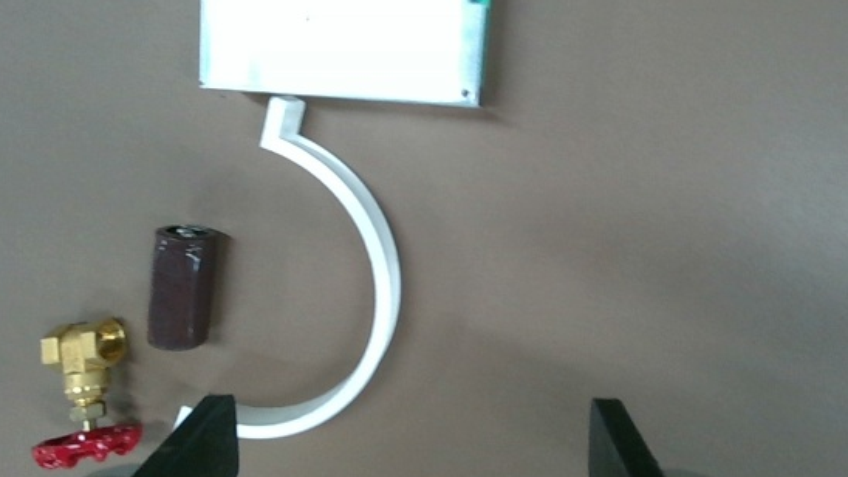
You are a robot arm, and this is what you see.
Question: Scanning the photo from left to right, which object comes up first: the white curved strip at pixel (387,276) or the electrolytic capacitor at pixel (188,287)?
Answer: The electrolytic capacitor

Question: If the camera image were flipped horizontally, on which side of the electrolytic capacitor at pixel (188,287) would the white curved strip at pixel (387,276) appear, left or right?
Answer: Left

